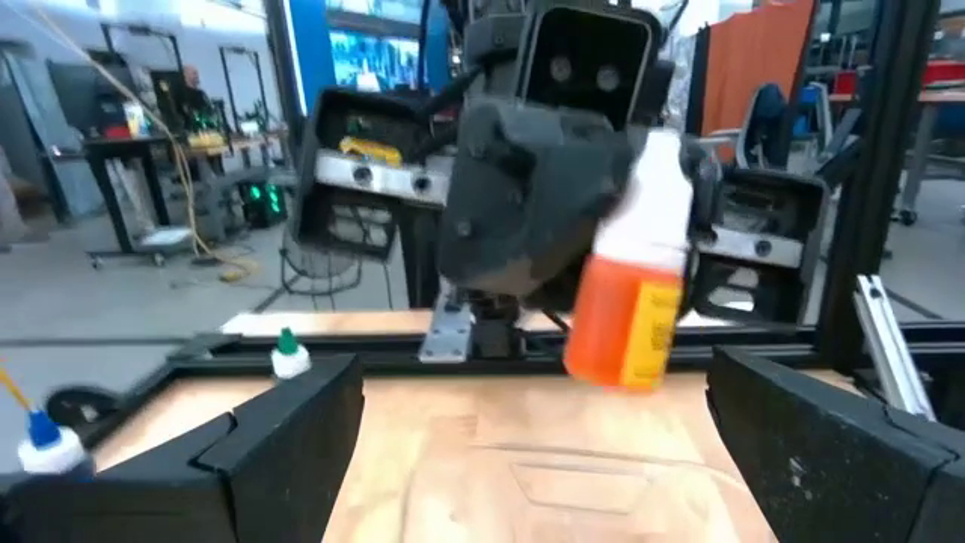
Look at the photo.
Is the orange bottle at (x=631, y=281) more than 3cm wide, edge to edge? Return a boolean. False
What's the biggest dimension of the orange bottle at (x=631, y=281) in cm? About 4.7cm
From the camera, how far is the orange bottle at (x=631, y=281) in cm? About 8.4cm
